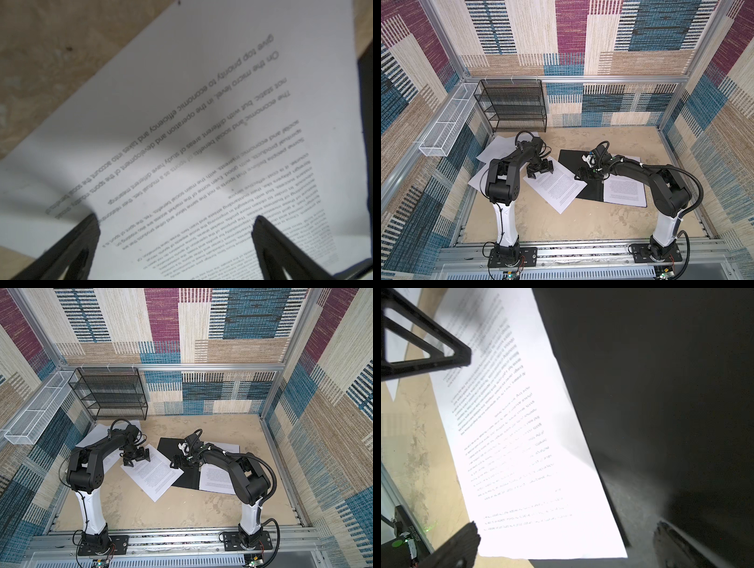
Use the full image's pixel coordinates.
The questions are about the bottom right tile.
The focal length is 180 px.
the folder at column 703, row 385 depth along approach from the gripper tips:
31 millimetres
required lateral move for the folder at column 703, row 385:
Right
